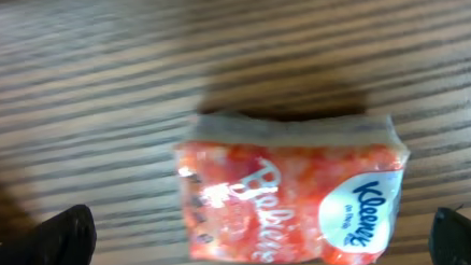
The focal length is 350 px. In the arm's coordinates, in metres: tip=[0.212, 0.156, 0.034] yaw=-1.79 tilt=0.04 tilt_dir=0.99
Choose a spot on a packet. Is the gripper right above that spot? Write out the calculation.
Packet: pixel (293, 183)
Where the gripper would land: (263, 192)
Gap right in the picture ≈ 0.009 m
Gap up in the picture ≈ 0.003 m
Picture right, in the arm's axes = (cos(yaw), sin(yaw)) = (cos(-1.79), sin(-1.79)) = (-0.217, -0.976)
Picture up, in the arm's axes = (-sin(yaw), cos(yaw)) = (0.976, -0.217)
Move = gap right · picture right + gap up · picture up = 0.009 · (-0.217, -0.976) + 0.003 · (0.976, -0.217) = (0.001, -0.009) m
Target = tip + move = (0.212, 0.156) + (0.001, -0.009) = (0.213, 0.147) m
Distance to move = √(0.001² + (-0.009)²) = 0.009 m
Lined up (within 0.02 m)? 0.009 < 0.02, so yes
